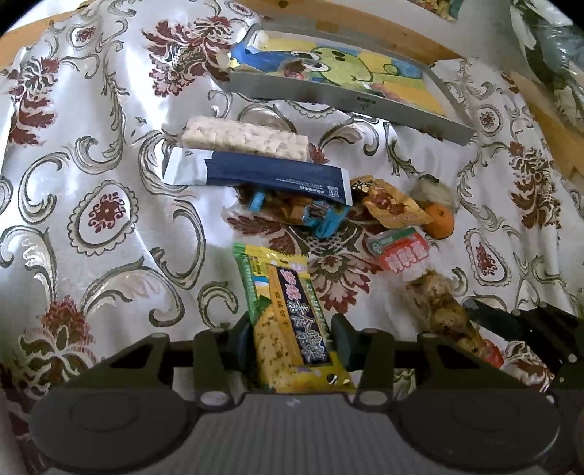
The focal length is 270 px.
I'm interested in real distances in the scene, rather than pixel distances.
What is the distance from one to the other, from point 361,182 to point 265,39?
0.354m

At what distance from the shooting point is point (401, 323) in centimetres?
18.5

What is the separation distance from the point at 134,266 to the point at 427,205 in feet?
0.923

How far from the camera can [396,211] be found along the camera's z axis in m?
0.243

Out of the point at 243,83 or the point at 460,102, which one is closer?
the point at 243,83

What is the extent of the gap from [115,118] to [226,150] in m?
0.128

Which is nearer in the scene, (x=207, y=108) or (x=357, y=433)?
(x=357, y=433)

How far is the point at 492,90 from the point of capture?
0.354 meters

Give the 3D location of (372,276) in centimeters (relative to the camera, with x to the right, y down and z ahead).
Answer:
(6.1, 1.7, 20.5)

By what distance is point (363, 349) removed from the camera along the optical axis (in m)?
0.100

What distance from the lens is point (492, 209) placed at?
0.307 meters

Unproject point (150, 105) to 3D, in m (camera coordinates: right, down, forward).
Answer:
(-0.155, -0.160, 0.229)

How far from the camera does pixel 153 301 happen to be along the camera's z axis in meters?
0.133

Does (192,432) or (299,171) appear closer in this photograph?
(192,432)

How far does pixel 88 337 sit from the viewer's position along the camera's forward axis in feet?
0.396

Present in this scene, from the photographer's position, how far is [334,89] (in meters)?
0.273

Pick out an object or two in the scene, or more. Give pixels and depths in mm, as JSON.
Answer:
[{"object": "yellow-green biscuit packet", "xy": [288, 314], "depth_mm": 134}, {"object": "dark blue sachet", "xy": [263, 175], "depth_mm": 232}, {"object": "rice-crisp bar", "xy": [245, 141], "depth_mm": 243}, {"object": "orange packet", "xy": [392, 206], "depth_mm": 245}, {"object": "grey tray", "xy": [347, 97], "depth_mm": 281}]

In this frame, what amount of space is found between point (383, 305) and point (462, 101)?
0.444 meters
